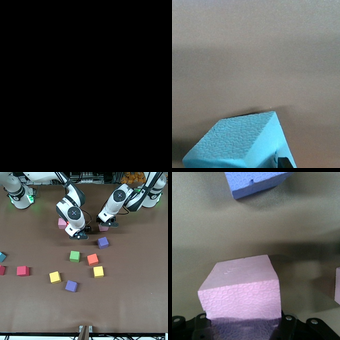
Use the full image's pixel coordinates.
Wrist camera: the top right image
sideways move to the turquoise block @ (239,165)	Right by 14 millimeters.
